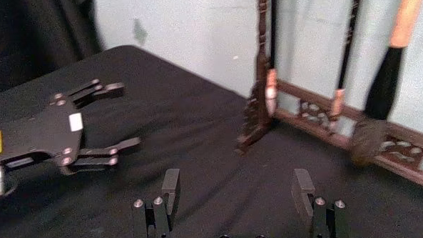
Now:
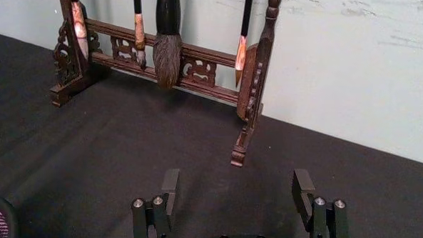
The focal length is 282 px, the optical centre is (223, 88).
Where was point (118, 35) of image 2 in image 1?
[308, 99]
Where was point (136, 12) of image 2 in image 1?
[339, 87]
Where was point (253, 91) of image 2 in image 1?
out of view
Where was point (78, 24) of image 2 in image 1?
[271, 87]
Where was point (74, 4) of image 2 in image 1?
[271, 71]
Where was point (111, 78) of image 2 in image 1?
[284, 129]
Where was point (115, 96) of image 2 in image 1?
[290, 149]
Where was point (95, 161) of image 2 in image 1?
[282, 227]
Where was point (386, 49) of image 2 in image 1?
out of view
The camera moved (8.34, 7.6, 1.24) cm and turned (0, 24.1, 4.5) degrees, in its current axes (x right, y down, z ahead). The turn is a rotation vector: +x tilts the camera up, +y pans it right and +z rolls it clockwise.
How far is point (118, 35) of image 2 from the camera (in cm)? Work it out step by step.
In image 1: (308, 99)
Lens distortion: small
Corrected for the turn = (308, 99) rotated by (0, -24.1, -4.5) degrees = (187, 97)
Parallax in x = 187 − 118 = 69 px
Pixels from centre = 187 − 223 = -36 px
Depth = (focal length × move right − pixels from centre × move ahead) ÷ parallax = (282 × 8.34 − (-36) × 1.24) ÷ 69 = (2351.88 − (-44.64)) ÷ 69 = 2396.52 ÷ 69 = 34.7 cm
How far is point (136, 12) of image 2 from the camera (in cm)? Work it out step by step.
In image 1: (339, 87)
Lens distortion: small
Corrected for the turn = (339, 87) rotated by (0, -24.1, -4.5) degrees = (214, 83)
Parallax in x = 214 − 136 = 78 px
Pixels from centre = 214 − 223 = -9 px
Depth = (focal length × move right − pixels from centre × move ahead) ÷ parallax = (282 × 8.34 − (-9) × 1.24) ÷ 78 = (2351.88 − (-11.16)) ÷ 78 = 2363.04 ÷ 78 = 30.3 cm
